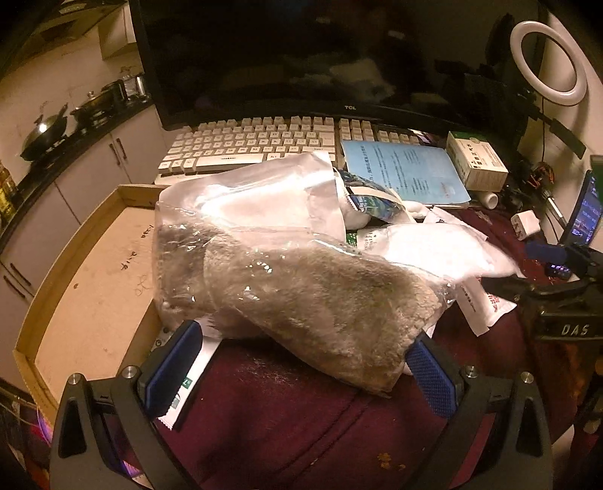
> Does the spot at (311, 431) lie beyond 20 cm of the camera?
no
> In this image, which is closer: the spot at (228, 124) or the spot at (129, 362)?
the spot at (129, 362)
> The spot at (141, 257) — depth (centimetres)?
approx. 21.9 cm
> I need to know which of the spot at (429, 197) and the spot at (236, 341) is farther from the camera.
the spot at (429, 197)
> What's the spatial distance between the spot at (141, 257) and the spot at (228, 124) (centimetres)?
approx. 27.0 cm
> Estimate depth: the spot at (430, 386). Report lengths in centimetres.
approx. 7.1 cm
> Find the real distance, not the image one, between the spot at (430, 386) and the spot at (311, 431). Report lengths in centimetres.
approx. 9.8 cm
> I'm wondering how far the spot at (129, 362) is from the spot at (236, 341). Report lengths in centimetres.
approx. 9.1 cm
